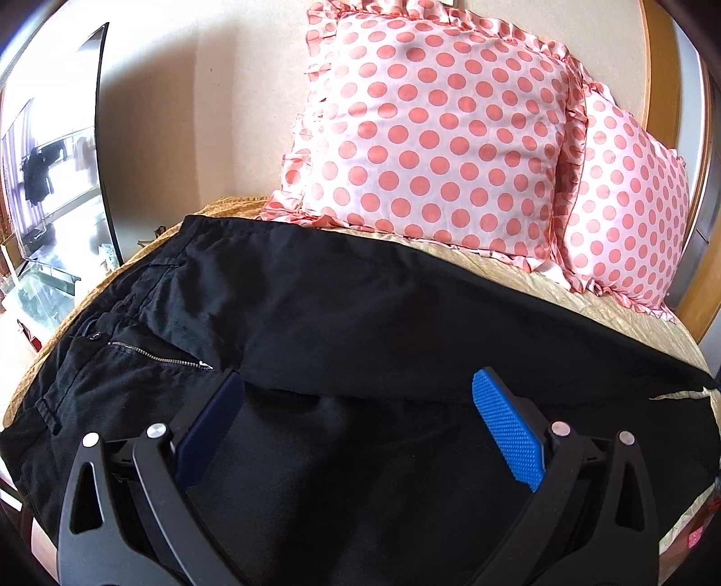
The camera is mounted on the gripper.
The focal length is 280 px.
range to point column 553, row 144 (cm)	31.6
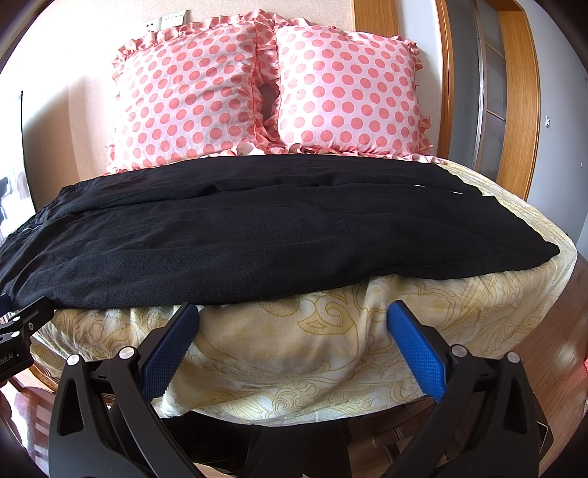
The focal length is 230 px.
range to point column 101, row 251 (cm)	15.5
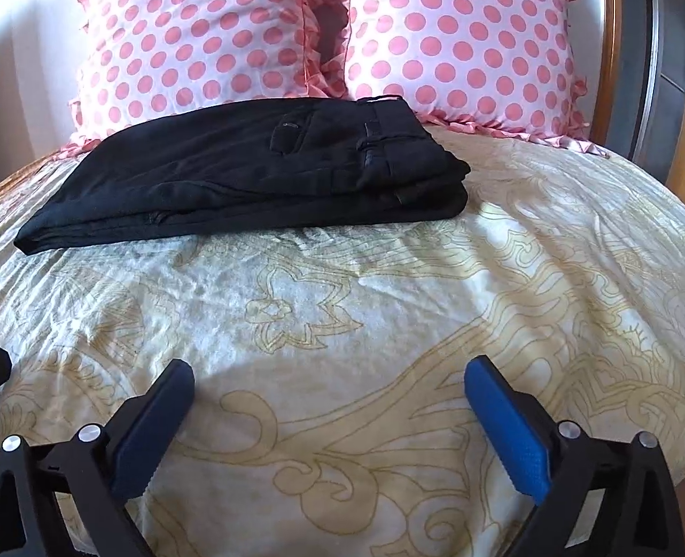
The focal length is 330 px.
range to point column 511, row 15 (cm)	30.5
